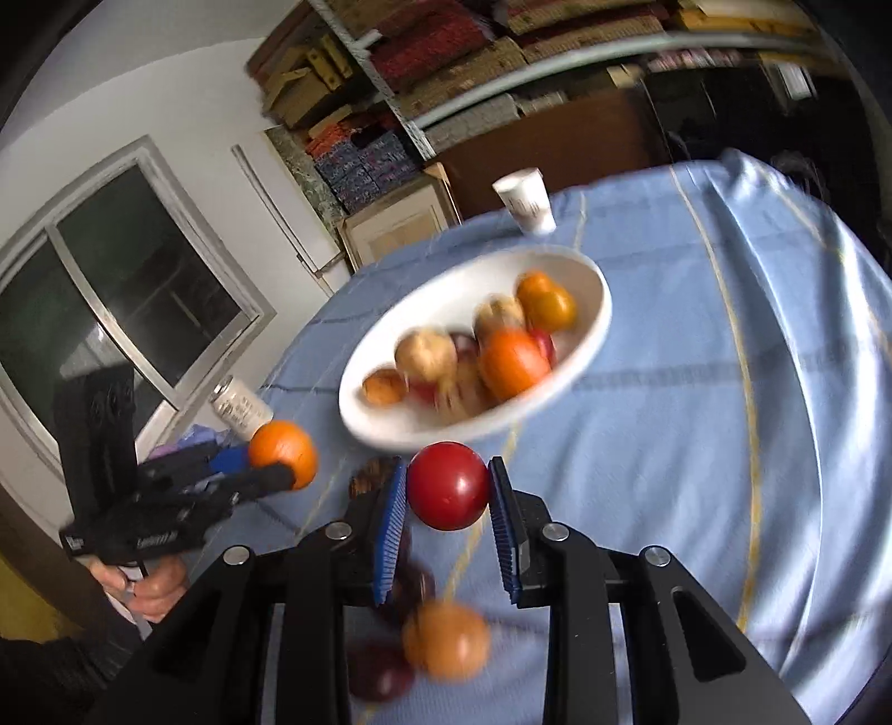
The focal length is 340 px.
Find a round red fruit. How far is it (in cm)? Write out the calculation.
Pixel: (449, 487)
Endpoints: (448, 442), (448, 531)
Apparent size = 531 - 442 = 89 px
True size ≈ 3.2 cm
Depth = focal length × true size / apparent size = 340 × 3.2 / 89 = 12.2 cm
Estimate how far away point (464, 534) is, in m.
0.192
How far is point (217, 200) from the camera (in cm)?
111.8
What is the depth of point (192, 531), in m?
0.122
